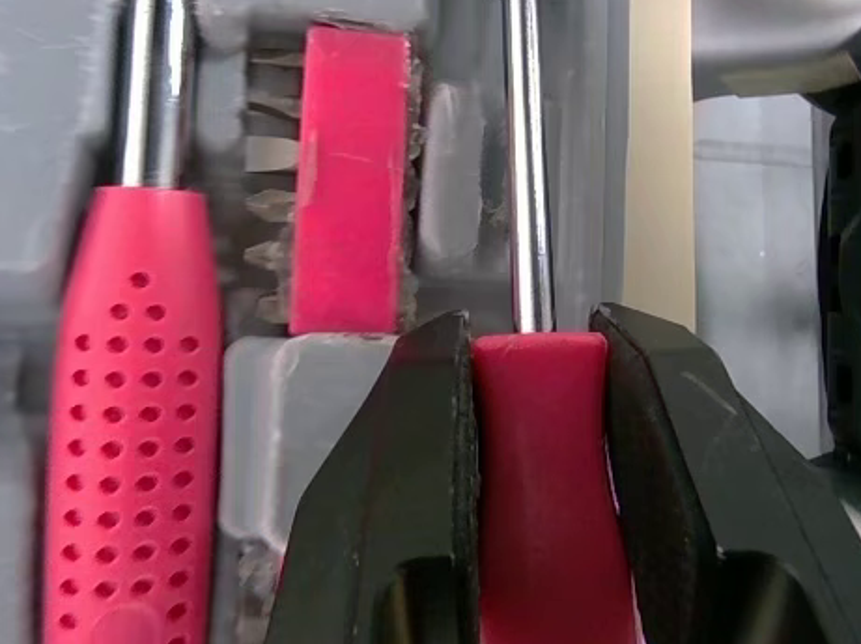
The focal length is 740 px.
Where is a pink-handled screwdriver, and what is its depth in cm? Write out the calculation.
Position in the image: (133, 434)
Edges: (73, 265), (213, 271)
Apparent size = √((213 − 73)² + (271 − 265)²) = 140 px
Real size ≈ 2.0 cm
Distance = focal length × real size / apparent size = 740 × 2.0 / 140 = 10.6 cm
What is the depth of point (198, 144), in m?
0.115
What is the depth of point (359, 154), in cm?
11.6
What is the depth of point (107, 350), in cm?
10.5
